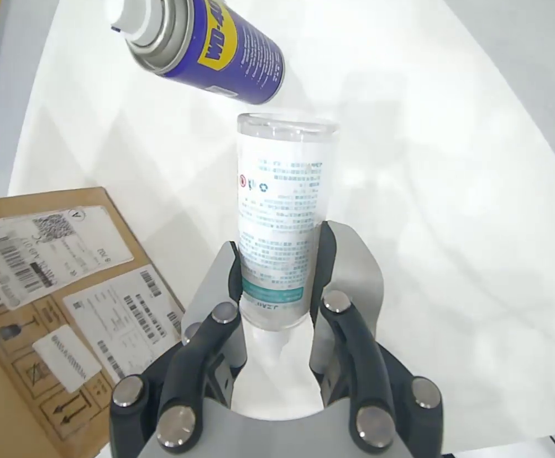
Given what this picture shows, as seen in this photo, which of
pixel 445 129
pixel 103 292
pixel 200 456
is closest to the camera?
pixel 200 456

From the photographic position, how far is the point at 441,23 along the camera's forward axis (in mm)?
142

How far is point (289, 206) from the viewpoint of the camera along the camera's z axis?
3.75 inches

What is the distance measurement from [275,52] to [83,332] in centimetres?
26.8

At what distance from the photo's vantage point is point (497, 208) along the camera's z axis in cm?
15.3

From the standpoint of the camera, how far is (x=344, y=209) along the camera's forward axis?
0.647 feet

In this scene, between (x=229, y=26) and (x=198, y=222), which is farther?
(x=198, y=222)

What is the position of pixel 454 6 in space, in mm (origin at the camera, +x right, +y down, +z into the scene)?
(99, -125, 137)

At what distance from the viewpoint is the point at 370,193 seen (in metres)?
0.186

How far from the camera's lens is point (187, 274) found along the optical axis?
0.294 metres

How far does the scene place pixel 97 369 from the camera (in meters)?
0.221

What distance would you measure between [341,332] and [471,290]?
14.5cm

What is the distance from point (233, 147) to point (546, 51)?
0.693 feet

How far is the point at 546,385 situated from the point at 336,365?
7.70 inches

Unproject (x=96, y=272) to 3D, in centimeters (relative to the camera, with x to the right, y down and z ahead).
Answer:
(-17.6, 4.4, 26.2)

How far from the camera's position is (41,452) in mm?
173

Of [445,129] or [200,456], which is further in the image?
[445,129]

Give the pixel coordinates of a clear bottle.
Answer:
(283,187)
